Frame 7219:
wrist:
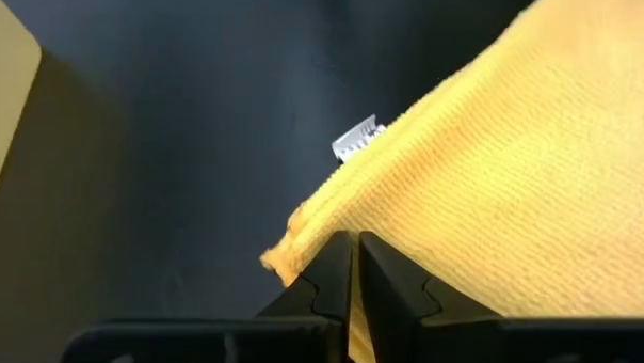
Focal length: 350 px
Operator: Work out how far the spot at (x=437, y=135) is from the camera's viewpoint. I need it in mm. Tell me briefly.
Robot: Around 120 mm.
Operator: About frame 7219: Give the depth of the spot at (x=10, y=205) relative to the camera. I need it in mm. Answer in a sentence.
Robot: It's about 150 mm away.
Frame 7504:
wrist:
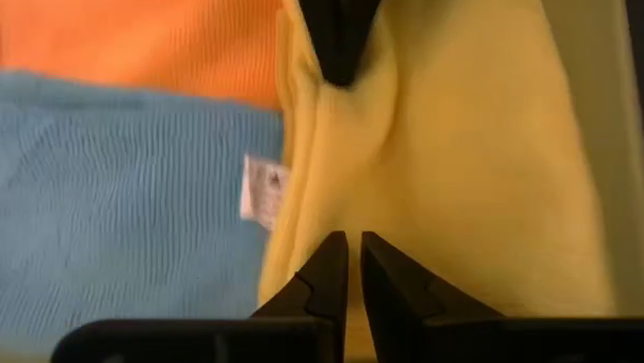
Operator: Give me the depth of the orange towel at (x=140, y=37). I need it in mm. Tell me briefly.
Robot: Maybe 141 mm.
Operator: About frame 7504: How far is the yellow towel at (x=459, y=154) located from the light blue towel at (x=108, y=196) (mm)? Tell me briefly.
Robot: Estimated: 129 mm.
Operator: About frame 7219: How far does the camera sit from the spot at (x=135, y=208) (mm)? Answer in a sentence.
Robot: It's roughly 142 mm from the lens.
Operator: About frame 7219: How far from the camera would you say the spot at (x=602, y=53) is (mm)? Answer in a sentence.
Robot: The camera is 128 mm from the spot at (x=602, y=53).
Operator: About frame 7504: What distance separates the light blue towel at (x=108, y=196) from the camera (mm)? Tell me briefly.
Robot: Depth: 130 mm.
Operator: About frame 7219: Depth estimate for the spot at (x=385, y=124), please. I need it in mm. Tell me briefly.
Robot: Somewhere near 143 mm.
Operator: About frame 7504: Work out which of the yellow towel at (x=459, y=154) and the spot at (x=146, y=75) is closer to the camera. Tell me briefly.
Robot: The yellow towel at (x=459, y=154), I think.
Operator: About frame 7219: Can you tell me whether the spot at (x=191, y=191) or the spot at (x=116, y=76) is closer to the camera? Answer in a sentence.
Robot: The spot at (x=191, y=191) is closer to the camera.
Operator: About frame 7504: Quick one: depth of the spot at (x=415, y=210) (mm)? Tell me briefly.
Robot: Looks like 117 mm.
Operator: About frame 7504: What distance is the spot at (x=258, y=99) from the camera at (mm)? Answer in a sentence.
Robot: That's 132 mm.
